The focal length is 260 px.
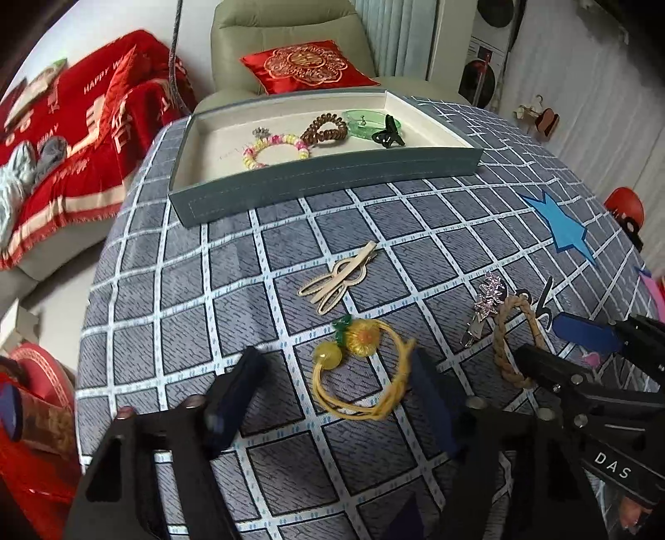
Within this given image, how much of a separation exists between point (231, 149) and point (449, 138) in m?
0.248

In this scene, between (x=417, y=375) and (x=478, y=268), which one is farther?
(x=478, y=268)

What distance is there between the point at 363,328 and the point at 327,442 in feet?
0.186

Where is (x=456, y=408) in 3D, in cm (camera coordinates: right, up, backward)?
(3.9, -4.0, -6.9)

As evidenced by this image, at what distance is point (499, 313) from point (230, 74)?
3.917 feet

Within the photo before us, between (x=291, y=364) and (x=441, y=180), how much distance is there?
212 millimetres

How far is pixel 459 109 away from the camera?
41.1 centimetres

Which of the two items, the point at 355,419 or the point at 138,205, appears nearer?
the point at 355,419

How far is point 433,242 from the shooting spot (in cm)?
17.0

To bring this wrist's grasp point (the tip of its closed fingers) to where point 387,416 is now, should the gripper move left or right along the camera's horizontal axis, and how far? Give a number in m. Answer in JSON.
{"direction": "right", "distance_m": 0.024}

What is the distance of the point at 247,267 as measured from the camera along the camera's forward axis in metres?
0.151

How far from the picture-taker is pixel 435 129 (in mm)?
260

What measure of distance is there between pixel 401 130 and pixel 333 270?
0.247 meters

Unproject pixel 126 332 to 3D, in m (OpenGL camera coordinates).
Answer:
(-0.132, -0.031, -0.121)

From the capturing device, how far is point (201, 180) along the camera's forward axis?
7.94 inches

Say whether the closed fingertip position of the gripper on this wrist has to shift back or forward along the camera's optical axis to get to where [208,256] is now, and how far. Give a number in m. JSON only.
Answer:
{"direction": "forward", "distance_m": 0.026}

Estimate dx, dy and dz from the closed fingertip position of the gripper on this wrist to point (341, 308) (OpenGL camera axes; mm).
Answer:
(3, 21, -8)

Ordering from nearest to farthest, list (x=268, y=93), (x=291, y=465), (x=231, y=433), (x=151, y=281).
(x=231, y=433) < (x=291, y=465) < (x=151, y=281) < (x=268, y=93)

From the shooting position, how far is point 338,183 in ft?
0.625

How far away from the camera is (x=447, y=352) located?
12.6cm

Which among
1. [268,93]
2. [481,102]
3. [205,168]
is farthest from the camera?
[481,102]

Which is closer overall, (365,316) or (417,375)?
(417,375)

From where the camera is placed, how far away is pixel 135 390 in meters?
0.104

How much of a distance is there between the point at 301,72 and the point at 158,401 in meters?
0.963

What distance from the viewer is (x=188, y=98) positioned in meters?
0.875

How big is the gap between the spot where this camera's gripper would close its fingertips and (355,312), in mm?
24

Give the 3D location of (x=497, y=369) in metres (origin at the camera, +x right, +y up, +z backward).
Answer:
(0.092, -0.049, -0.119)
